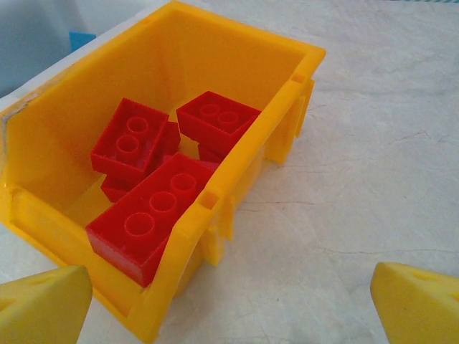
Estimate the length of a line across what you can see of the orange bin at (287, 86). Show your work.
Physical size ≈ 17.8 cm
Edge pixels: (58, 264), (219, 16)
Size in pixels = sqrt((219 - 58)^2 + (264 - 16)^2) = 296 px
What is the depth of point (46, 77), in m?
0.156
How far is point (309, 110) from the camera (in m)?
0.249
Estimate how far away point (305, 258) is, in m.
0.175
